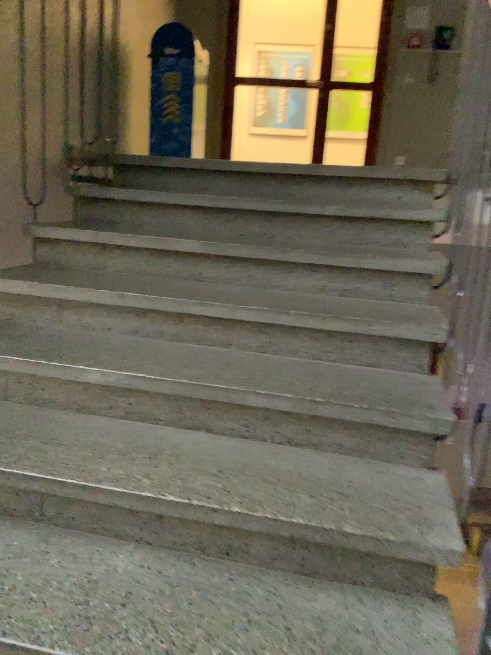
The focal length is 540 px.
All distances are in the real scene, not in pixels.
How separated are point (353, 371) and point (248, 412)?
320 millimetres

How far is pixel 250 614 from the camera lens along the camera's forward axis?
109 cm

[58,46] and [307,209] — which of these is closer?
[307,209]

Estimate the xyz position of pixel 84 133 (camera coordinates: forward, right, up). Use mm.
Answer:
(3354, -991, 1159)

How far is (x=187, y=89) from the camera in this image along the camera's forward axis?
4.23 metres

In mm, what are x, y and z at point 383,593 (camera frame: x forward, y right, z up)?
(1176, 302, -593)

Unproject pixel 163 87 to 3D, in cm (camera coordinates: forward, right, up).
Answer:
(428, -64, 184)

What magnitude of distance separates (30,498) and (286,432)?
26.3 inches

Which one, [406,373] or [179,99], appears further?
[179,99]

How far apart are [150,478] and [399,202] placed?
1.51 meters

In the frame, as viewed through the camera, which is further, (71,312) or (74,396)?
(71,312)

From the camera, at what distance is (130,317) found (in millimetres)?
1856

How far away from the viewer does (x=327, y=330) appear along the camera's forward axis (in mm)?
1687

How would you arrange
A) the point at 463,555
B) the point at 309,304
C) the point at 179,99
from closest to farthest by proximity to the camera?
the point at 463,555 < the point at 309,304 < the point at 179,99

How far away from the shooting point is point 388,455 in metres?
1.41

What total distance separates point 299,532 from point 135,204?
1691 millimetres

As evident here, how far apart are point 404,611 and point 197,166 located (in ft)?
7.02

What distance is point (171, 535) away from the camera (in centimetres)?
127

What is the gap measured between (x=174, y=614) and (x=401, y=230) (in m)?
1.59

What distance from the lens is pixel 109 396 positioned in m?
1.57

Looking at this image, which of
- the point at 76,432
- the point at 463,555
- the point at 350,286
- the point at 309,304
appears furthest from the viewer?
the point at 350,286

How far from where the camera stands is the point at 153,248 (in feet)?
6.99

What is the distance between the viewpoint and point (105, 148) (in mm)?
3758
